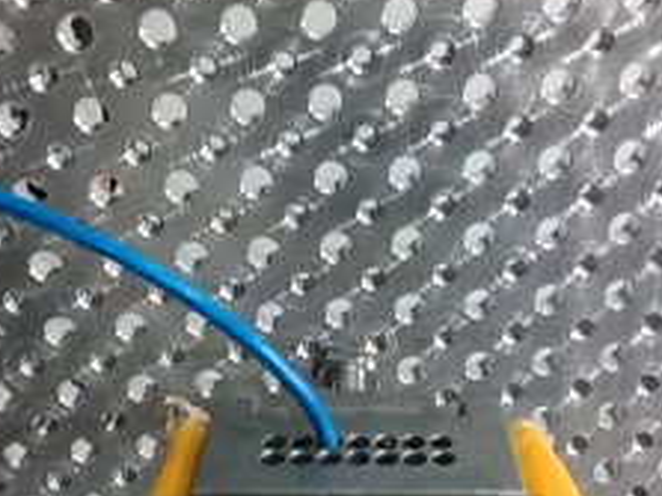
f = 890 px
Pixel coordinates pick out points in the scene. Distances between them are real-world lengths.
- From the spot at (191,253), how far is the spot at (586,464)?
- around 13.7 cm
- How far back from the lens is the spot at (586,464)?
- around 27.3 cm
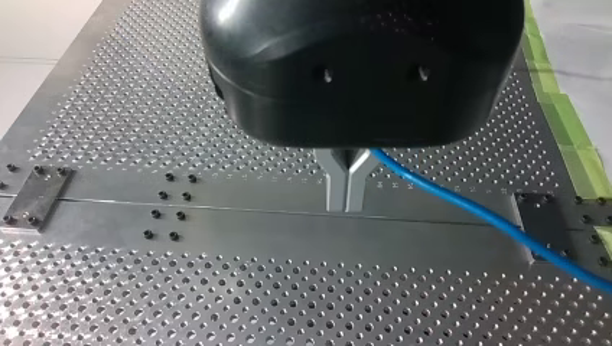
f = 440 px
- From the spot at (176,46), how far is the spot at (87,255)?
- around 42.3 cm
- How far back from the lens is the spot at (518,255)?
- around 51.0 cm
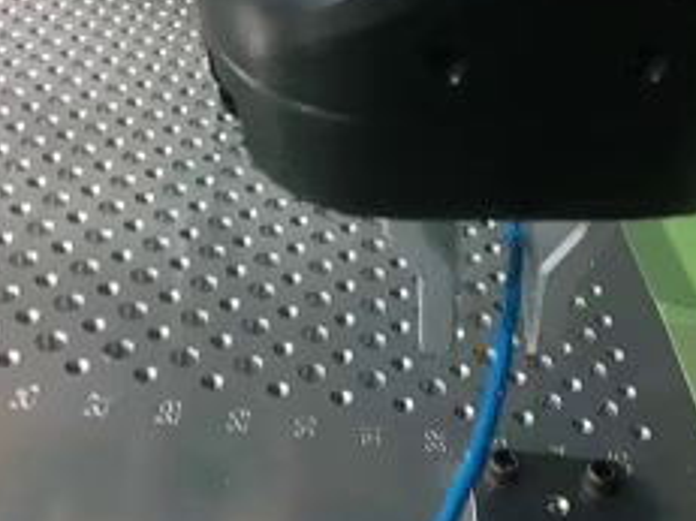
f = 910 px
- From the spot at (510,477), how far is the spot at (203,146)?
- around 21.6 cm
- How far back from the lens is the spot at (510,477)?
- around 25.7 cm
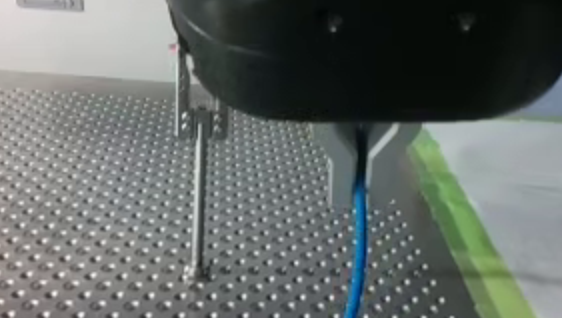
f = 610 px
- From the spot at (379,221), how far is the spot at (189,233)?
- around 16.0 cm
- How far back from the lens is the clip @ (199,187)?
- around 39.6 cm
